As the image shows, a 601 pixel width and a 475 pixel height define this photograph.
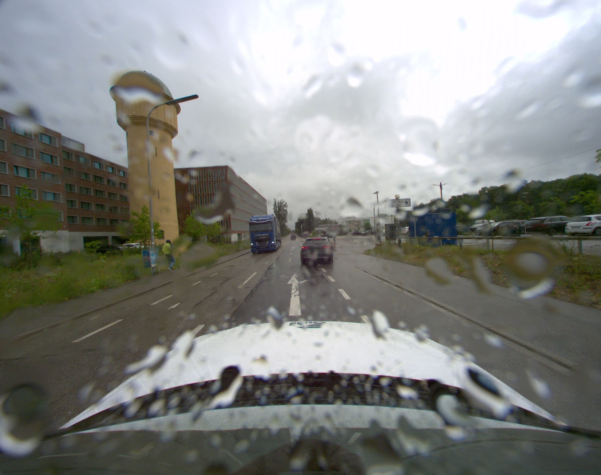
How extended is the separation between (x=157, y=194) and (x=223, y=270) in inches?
1794

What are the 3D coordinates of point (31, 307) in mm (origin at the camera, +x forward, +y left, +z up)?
(5979, 7268, -1868)

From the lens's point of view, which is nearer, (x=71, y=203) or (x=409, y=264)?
(x=409, y=264)

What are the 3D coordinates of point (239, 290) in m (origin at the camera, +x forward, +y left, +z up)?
(6.61, 1.91, -1.56)

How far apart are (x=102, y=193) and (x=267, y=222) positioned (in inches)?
1954

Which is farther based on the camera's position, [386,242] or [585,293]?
[386,242]

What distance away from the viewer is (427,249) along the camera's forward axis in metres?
11.5

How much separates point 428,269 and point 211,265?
1241cm

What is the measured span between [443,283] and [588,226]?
19108 mm

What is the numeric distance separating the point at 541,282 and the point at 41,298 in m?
12.8

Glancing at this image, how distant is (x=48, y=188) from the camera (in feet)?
117

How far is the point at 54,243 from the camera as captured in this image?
35.9 metres

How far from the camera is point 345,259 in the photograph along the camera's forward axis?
1334 cm

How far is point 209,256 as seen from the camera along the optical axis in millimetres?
19151

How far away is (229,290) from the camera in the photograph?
6.73 meters

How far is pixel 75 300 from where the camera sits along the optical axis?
22.9 feet

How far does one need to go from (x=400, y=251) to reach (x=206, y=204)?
58292mm

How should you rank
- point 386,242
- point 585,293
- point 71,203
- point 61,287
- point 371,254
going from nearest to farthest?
point 585,293 → point 61,287 → point 371,254 → point 386,242 → point 71,203

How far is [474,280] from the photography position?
6.12m

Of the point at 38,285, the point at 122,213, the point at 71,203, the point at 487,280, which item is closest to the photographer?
the point at 487,280

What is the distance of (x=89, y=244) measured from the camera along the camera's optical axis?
38.1m

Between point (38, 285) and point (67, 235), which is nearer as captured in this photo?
point (38, 285)

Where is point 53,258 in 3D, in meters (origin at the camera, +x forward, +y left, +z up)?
(15.05, 16.82, -1.47)
